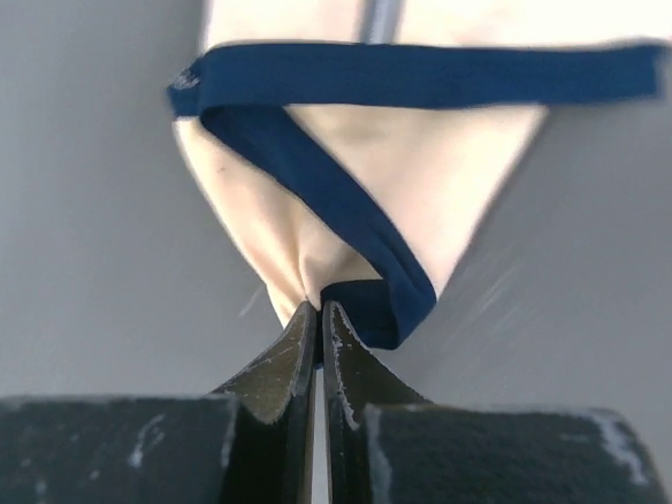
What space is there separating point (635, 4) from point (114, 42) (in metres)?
0.151

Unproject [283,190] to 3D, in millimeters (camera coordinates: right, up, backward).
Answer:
(-16, 19, -141)

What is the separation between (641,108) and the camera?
128 mm

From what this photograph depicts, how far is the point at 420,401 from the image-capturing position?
78 mm

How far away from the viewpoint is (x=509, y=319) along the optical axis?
0.148 meters

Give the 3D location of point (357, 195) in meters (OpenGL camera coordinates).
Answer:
(0.007, 0.018, -0.139)

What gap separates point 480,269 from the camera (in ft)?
0.475

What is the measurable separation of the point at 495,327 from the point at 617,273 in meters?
0.041

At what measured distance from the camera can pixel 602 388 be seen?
0.494ft

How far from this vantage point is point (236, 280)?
15.4cm

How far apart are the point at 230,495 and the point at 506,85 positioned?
13.0 centimetres

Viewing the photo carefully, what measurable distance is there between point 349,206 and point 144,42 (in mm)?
81

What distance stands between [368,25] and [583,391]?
136mm

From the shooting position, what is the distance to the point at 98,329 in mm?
164

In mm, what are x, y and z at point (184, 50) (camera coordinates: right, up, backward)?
(-46, 62, -137)

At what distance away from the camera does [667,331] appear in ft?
0.471

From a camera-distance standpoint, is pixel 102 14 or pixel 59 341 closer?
pixel 102 14

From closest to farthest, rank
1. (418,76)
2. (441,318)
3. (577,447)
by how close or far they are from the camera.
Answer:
(577,447), (418,76), (441,318)

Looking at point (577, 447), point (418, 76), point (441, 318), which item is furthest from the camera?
point (441, 318)

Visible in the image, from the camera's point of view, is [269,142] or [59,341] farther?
[59,341]

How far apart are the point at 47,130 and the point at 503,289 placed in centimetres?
15.9

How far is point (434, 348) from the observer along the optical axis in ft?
0.502

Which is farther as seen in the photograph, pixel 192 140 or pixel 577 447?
pixel 192 140
